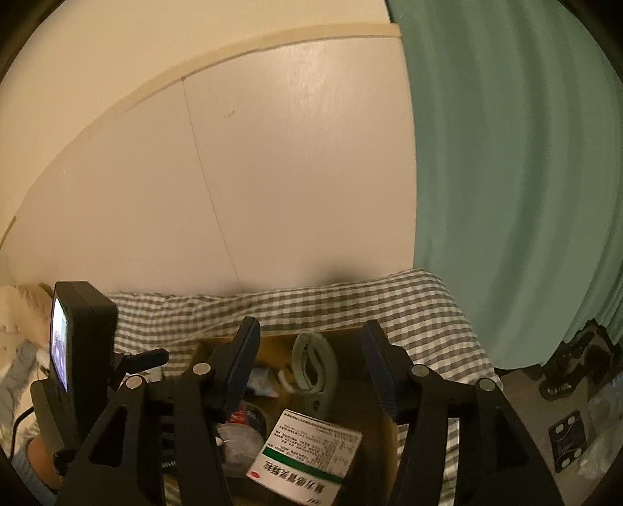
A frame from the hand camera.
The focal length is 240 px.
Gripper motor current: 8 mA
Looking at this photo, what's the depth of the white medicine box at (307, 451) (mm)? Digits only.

144

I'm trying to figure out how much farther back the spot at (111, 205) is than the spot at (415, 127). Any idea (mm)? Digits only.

66

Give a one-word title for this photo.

Sorting

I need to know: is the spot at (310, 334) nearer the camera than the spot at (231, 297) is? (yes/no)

yes

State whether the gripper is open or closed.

It is open.

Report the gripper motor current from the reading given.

The gripper motor current is 8 mA.

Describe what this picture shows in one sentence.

A black gripper is held over an open brown box containing a white carton with a green stripe, a coiled pale strap and other items, on a checkered cloth beside a white wall and a green curtain.

